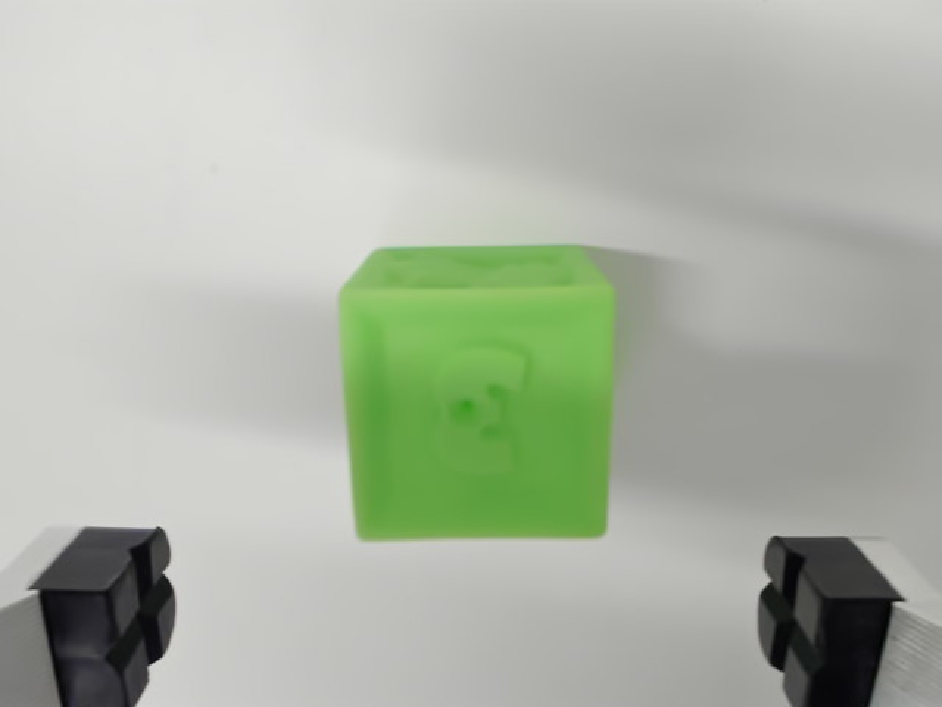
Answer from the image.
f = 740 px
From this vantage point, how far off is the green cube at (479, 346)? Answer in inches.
~5.7 in
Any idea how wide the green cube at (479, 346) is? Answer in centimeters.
~5.2 cm
